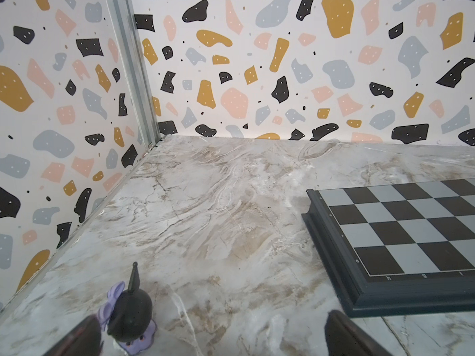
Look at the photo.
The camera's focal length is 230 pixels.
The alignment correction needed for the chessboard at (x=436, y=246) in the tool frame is 19.4 cm right and 3.8 cm down.
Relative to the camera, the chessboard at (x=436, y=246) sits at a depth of 19.6 cm.
